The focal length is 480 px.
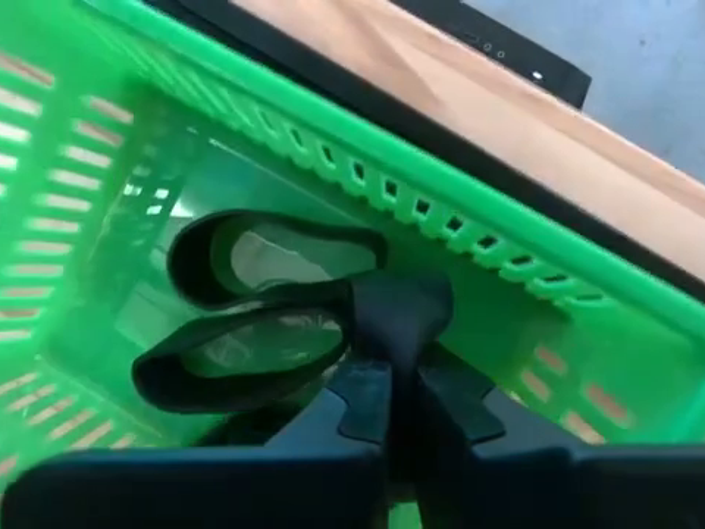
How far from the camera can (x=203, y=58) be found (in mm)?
75

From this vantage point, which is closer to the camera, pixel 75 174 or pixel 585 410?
pixel 585 410

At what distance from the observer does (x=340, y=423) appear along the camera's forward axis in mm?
62

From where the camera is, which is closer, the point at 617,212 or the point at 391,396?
the point at 391,396

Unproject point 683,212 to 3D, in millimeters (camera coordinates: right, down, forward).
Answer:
(83, -13, 119)

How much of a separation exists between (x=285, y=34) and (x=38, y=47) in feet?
0.179

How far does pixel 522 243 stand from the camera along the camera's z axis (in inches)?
2.85

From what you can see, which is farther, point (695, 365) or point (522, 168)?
point (522, 168)

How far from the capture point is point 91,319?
0.141 meters

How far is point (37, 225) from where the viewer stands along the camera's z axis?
12.0cm

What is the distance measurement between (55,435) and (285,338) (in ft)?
0.209

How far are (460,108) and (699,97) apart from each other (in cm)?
81.5

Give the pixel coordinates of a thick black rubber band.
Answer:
(243,360)

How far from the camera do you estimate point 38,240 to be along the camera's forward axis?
0.402 feet

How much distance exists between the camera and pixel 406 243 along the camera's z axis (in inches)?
4.88

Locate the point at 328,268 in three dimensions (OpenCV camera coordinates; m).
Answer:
(-0.006, 0.001, 0.126)

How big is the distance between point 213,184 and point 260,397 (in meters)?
0.059

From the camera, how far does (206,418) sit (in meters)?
0.138
